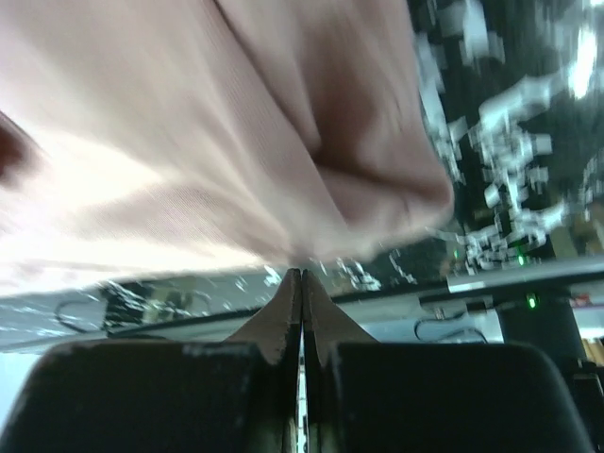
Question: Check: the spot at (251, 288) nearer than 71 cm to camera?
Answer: Yep

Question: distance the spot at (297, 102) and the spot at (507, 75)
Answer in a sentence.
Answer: Between the spot at (297, 102) and the spot at (507, 75), the distance is 7.1 cm.

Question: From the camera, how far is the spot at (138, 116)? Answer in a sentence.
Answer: The spot at (138, 116) is at a depth of 9.3 cm.

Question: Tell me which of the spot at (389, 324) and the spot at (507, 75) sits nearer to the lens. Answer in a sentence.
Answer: Between the spot at (507, 75) and the spot at (389, 324), the nearer to the camera turns out to be the spot at (507, 75).

